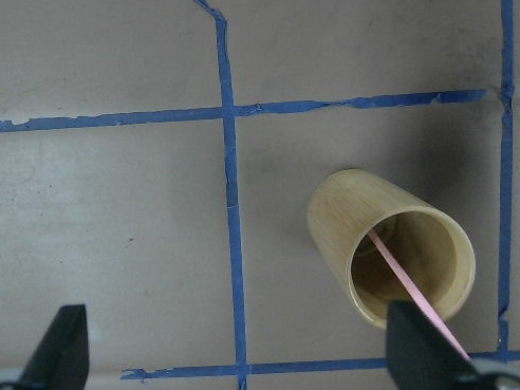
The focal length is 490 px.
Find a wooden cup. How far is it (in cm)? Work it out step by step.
Position in the image: (354, 202)
Edge pixels: (355, 305), (417, 199)
Size in pixels = sqrt((417 - 355)**2 + (305 - 199)**2) = 123 px
Real size ~ 7.8 cm
Distance = focal length * real size / size in pixels = 490 * 7.8 / 123 = 31.1 cm
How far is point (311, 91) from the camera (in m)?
0.417
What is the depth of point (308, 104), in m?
0.419
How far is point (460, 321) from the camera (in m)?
0.439
